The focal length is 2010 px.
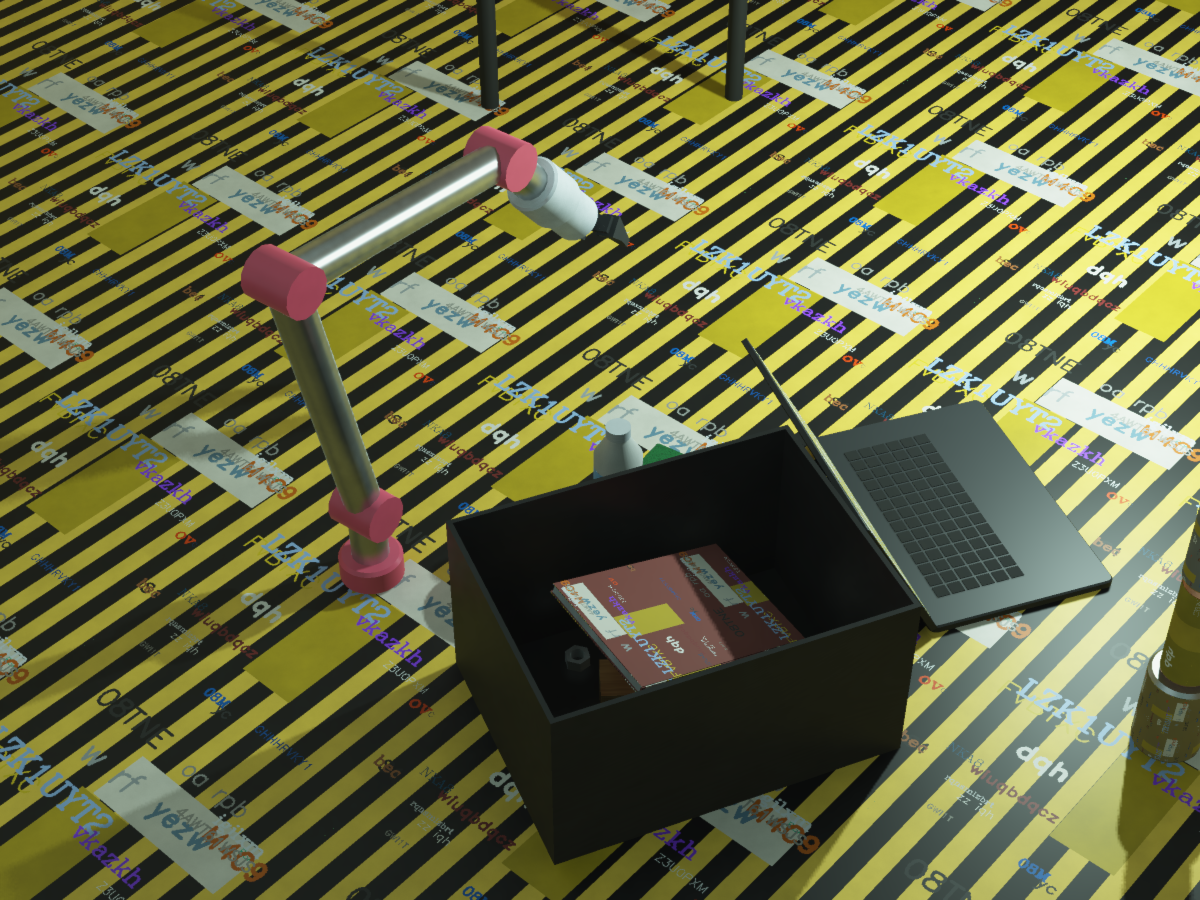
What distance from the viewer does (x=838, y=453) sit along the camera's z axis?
2.49m

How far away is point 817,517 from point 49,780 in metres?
0.87

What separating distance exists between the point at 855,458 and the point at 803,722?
51.6 centimetres

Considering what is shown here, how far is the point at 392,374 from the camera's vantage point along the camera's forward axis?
262.6 centimetres

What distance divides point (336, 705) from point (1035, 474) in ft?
2.96

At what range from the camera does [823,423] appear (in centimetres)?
255.2

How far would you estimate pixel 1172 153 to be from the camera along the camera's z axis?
3.01m

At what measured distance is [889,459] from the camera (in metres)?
2.48

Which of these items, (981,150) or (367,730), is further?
(981,150)

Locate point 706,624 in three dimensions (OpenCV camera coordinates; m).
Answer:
(0.113, 0.185, 2.126)

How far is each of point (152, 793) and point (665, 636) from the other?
1.855ft

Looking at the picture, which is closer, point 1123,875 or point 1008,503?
point 1123,875

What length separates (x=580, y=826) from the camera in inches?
79.45

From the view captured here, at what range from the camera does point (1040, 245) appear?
2837 millimetres

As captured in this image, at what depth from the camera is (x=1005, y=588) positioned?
2317 millimetres

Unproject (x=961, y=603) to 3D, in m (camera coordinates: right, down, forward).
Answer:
(0.415, 0.176, 2.300)

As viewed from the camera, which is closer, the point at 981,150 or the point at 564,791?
the point at 564,791
